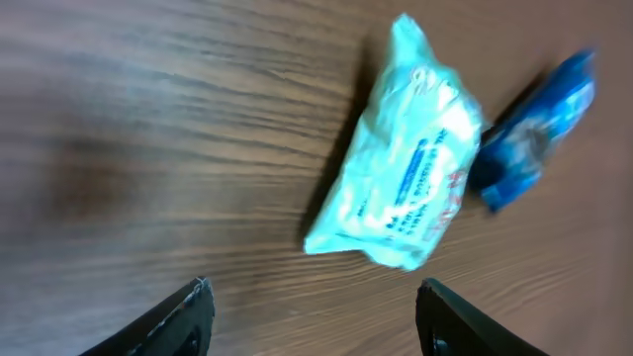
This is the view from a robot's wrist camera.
> How far off are the gripper fingertips from the teal packet at (401, 188)? [inches] A rough figure will do.
about 4 in
> How far off is the blue Oreo pack at (539, 133) from the hand's fingertips? [inches] A rough figure will do.
about 10 in
